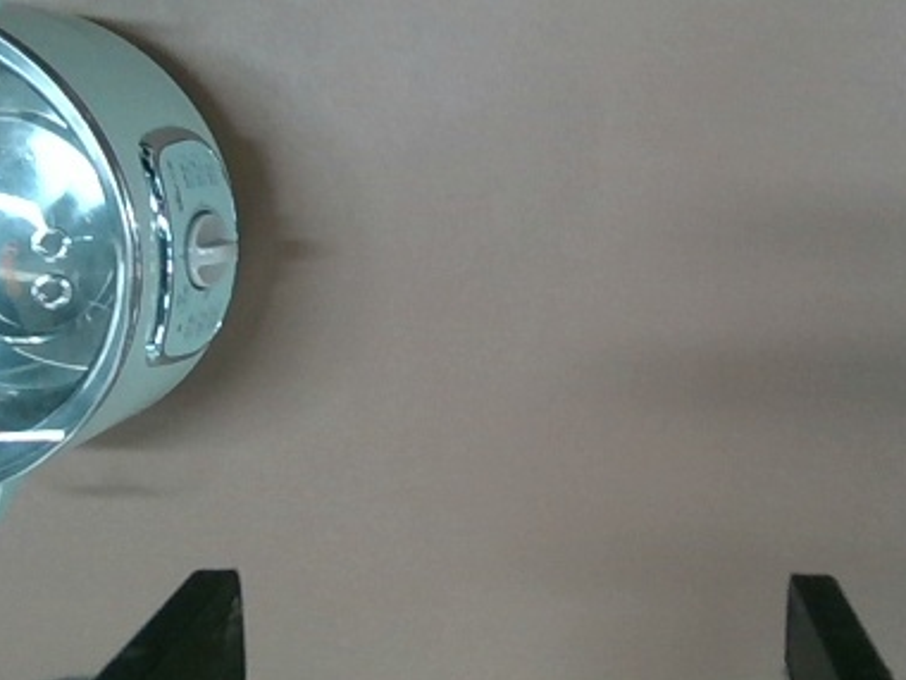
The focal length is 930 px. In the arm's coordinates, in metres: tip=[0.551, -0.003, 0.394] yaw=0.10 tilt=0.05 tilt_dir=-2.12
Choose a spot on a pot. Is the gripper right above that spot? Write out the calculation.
Pot: pixel (22, 211)
Going straight down, the gripper lands at: (576, 292)
Error right in the image ≈ -0.297 m
Error up in the image ≈ 0.057 m
Image right, in the arm's axes = (cos(yaw), sin(yaw)) = (cos(0.10), sin(0.10)) = (0.995, 0.100)
Image up, in the arm's axes = (-sin(yaw), cos(yaw)) = (-0.100, 0.995)
Move = error right × image right + error up × image up = -0.297 × (0.995, 0.100) + 0.057 × (-0.100, 0.995) = (-0.301, 0.027) m
Goal = tip + move = (0.551, -0.003) + (-0.301, 0.027) = (0.250, 0.024) m
Length of the move = √((-0.301)² + 0.027²) = 0.302 m
Lined up (within 0.02 m)? 0.302 ≥ 0.02, so no
